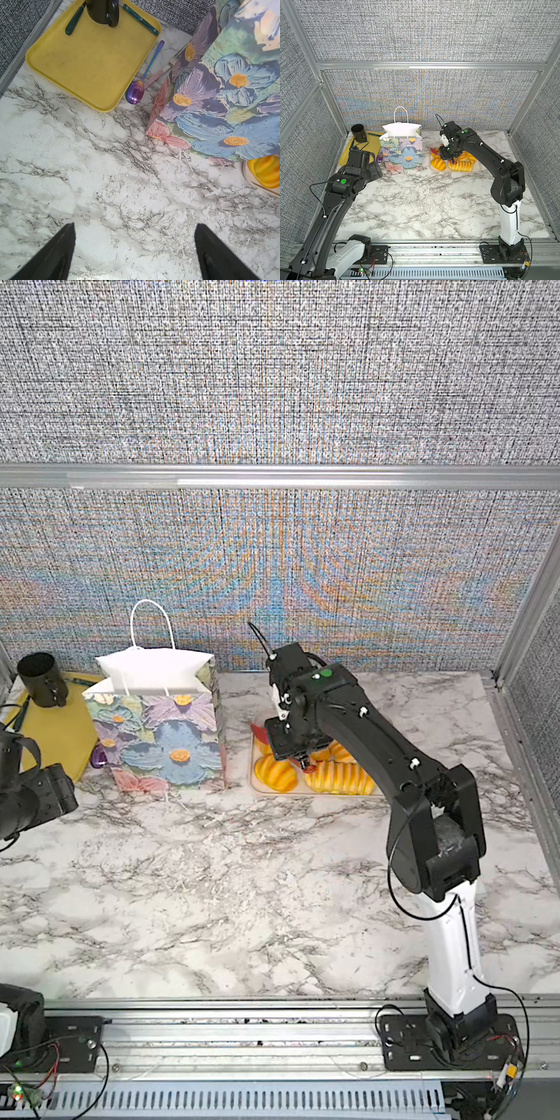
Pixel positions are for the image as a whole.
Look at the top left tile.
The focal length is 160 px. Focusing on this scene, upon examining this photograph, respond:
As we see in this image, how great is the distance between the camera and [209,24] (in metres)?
0.180

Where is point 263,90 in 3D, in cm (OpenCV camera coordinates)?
(13.2, -5.0, 17.5)

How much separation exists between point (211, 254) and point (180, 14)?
57.7cm

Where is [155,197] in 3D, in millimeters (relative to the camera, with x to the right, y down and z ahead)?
(33, 114, 332)

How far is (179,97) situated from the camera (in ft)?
0.723

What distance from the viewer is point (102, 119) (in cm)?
34.4

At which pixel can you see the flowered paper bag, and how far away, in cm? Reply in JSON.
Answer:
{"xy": [255, 97], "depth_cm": 18.5}

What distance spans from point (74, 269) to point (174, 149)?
0.964 ft

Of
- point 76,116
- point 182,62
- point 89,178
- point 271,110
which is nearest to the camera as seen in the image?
point 271,110

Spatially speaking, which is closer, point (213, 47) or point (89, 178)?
point (213, 47)

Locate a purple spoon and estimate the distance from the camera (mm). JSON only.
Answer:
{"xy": [135, 90], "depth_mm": 365}

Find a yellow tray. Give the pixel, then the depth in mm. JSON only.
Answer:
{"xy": [92, 60], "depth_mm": 371}

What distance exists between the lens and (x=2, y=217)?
10.16 inches

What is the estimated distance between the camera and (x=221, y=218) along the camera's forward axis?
0.357 m

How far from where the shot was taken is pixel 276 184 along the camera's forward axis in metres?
0.379

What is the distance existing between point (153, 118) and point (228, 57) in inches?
7.49

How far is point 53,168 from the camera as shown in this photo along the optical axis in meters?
0.296

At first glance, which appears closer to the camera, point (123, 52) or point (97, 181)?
point (97, 181)

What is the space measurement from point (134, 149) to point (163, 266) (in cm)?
22.2

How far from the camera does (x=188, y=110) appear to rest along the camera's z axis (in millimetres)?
238
